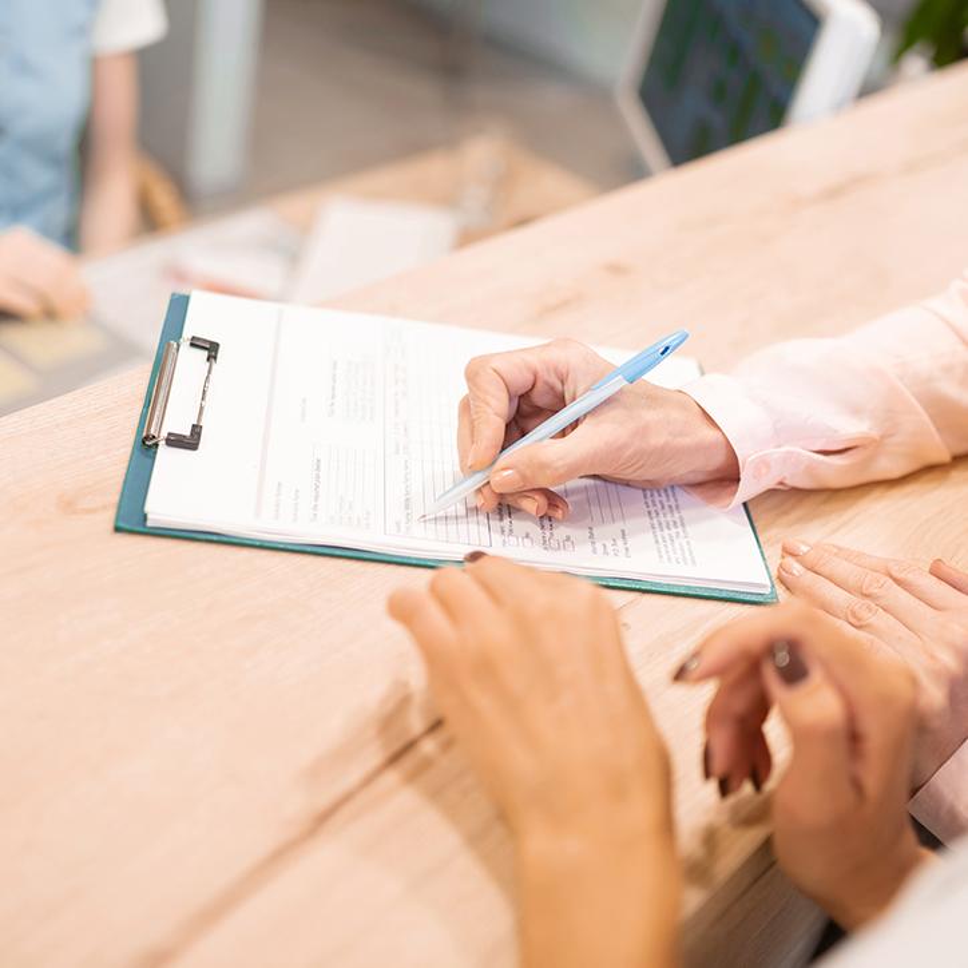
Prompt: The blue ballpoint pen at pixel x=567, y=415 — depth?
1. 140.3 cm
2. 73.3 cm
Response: 2

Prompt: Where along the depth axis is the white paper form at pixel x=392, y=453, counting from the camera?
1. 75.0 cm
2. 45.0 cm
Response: 1

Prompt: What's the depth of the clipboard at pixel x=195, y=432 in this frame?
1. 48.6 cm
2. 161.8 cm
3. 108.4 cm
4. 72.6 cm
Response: 4

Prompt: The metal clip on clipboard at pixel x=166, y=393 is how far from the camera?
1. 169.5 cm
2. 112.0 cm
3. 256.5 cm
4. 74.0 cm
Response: 4

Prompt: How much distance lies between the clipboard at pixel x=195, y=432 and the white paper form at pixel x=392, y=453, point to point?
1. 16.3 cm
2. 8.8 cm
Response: 2

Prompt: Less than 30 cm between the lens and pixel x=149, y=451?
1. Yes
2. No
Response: 2

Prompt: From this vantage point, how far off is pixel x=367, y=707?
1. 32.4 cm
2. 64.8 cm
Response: 2

